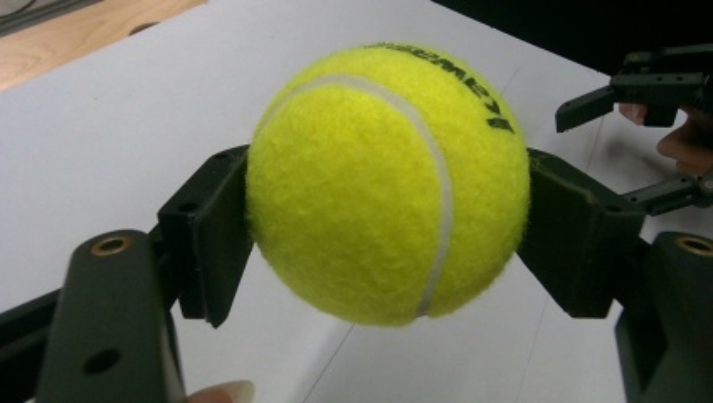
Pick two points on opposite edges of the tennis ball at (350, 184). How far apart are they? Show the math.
Physical size ≈ 6.6 cm
Endpoints: (248, 184), (528, 184)
Size in pixels = 528 − 248 = 280 px
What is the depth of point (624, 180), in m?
0.305
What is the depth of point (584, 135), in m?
0.334
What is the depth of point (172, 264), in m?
0.078
